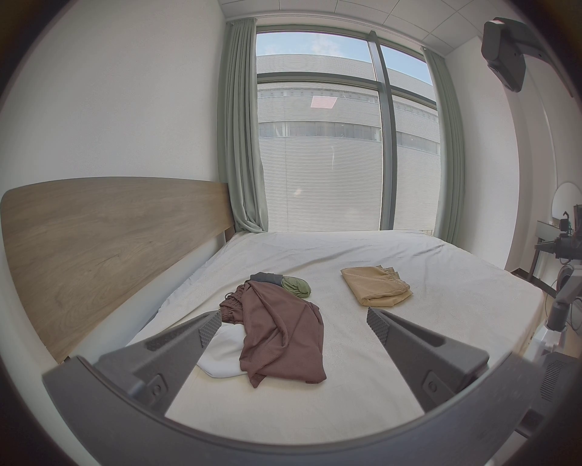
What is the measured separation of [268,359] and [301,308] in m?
0.199

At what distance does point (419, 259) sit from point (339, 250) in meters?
0.523

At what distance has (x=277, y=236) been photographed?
1352mm

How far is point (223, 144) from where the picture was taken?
1.205 metres

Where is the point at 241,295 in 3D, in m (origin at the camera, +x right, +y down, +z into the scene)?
(-0.168, 0.212, 0.500)

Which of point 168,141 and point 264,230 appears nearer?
point 168,141

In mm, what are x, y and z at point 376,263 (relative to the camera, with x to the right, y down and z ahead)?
(479, 170, 801)

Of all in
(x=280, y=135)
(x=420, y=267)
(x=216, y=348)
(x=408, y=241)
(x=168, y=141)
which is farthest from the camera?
(x=280, y=135)

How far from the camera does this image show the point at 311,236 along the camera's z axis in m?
1.358

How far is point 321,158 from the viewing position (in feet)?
4.837

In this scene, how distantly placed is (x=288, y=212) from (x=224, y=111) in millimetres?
1152

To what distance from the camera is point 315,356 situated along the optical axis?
0.315 metres

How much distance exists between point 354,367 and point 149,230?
0.799 metres

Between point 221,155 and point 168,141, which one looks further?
point 221,155

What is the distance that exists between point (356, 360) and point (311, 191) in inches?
57.04

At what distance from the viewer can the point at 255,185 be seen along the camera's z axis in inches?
52.65

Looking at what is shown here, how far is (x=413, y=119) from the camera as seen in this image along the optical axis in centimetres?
125.3

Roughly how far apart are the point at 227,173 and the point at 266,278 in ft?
3.423

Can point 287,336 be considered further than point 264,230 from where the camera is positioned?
No

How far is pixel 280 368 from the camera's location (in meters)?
0.279

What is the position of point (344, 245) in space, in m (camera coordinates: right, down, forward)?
(0.387, 0.090, 1.107)

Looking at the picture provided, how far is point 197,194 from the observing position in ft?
2.793

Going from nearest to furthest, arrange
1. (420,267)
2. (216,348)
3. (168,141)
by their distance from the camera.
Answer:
1. (216,348)
2. (168,141)
3. (420,267)
